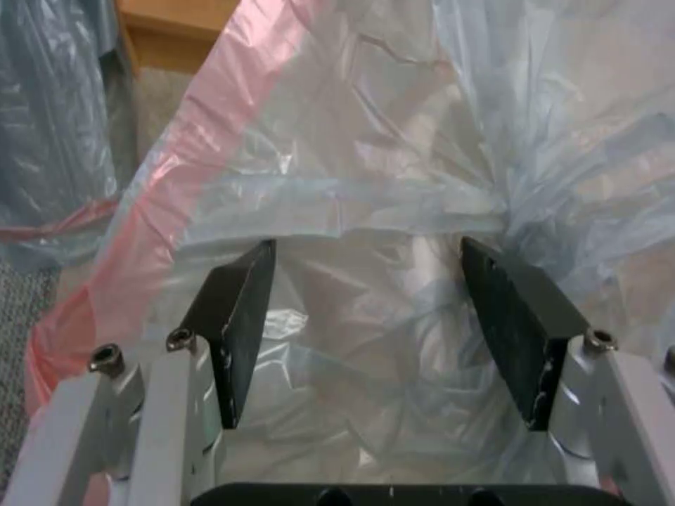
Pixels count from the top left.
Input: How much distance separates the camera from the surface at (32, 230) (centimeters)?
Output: 30
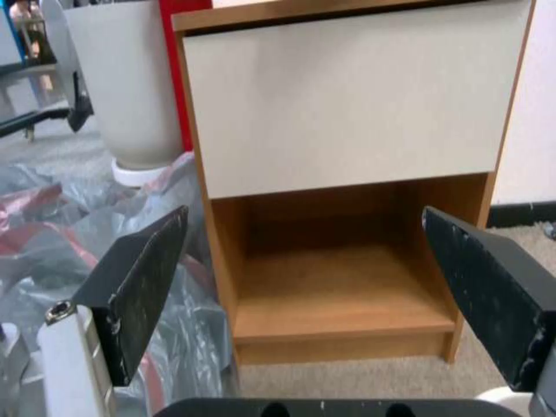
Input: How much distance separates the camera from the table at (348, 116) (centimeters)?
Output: 33
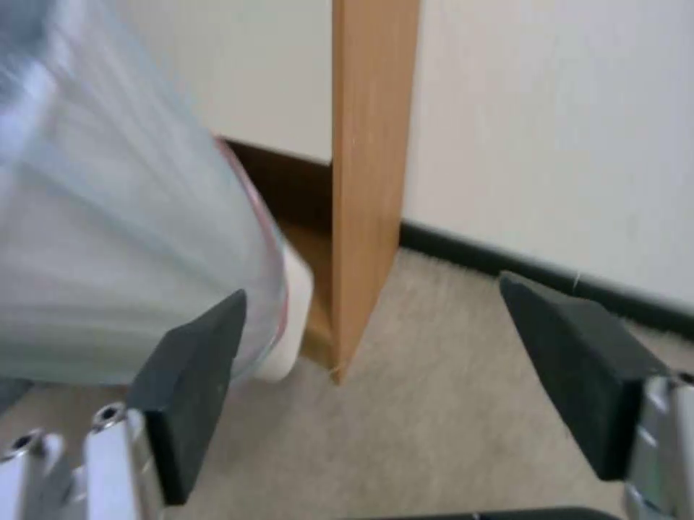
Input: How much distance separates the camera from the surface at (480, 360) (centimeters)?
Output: 60
